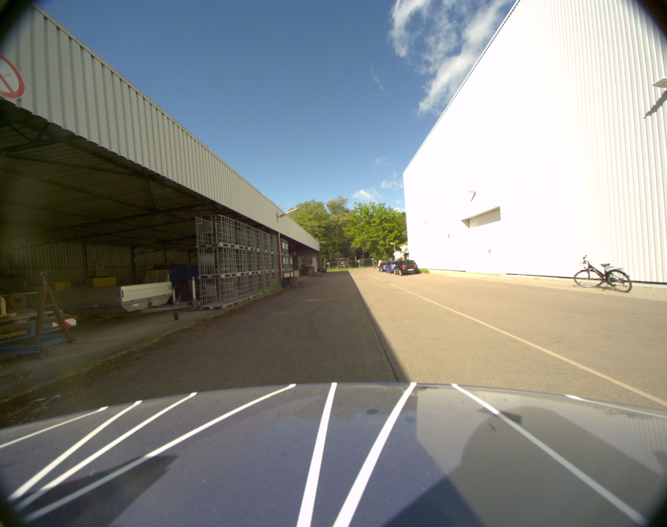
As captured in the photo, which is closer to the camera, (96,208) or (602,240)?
(602,240)

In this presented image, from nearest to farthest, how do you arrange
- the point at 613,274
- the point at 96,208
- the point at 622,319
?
1. the point at 622,319
2. the point at 613,274
3. the point at 96,208

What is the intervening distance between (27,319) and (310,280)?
65.5 ft

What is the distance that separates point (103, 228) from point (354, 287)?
16046 mm

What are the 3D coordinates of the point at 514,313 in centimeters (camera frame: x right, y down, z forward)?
(505, 132, 658)

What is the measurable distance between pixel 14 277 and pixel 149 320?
495 inches

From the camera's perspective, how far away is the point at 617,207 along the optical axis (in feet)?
27.6

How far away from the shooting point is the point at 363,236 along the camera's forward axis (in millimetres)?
51212

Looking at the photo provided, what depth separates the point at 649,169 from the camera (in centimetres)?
747

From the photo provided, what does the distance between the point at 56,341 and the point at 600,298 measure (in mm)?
13361

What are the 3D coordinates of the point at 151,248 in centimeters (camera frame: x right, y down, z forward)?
(-1790, -168, 2284)

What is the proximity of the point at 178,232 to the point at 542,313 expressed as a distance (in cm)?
2199

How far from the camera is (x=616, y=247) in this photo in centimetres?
853

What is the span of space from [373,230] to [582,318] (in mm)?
46616

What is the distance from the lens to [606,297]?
724cm

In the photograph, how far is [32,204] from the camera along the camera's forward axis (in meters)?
9.73

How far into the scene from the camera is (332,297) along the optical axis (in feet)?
37.3

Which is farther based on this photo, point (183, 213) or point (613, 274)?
point (183, 213)

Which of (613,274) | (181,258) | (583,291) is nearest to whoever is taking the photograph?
(613,274)

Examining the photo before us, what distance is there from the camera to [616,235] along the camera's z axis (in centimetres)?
848

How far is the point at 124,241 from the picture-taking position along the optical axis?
61.5 ft

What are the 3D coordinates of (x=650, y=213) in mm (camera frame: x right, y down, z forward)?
(10117, -1695, 7509)
